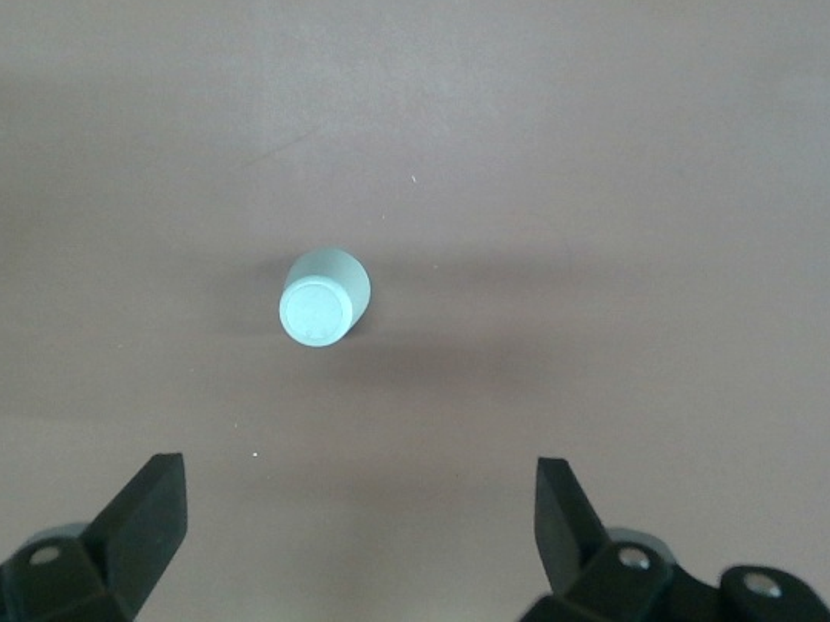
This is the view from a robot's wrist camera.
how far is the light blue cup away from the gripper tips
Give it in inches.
Approximately 12 inches
